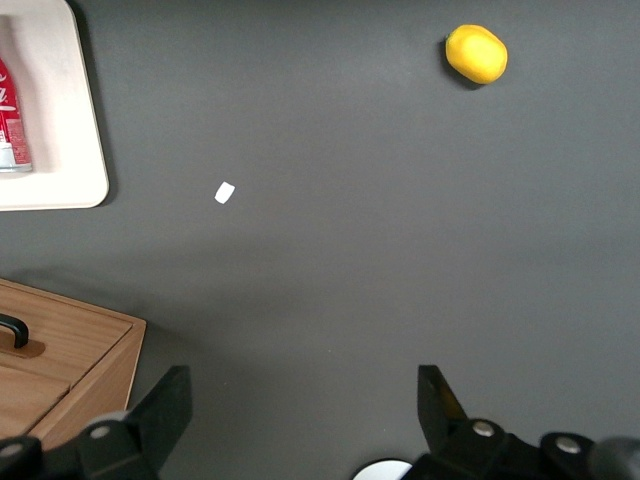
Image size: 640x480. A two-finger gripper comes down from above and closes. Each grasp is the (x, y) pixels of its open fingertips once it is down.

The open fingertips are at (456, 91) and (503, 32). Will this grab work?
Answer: Yes

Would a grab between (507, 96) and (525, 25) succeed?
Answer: No

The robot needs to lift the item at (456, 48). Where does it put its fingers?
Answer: [[452, 80], [492, 29]]

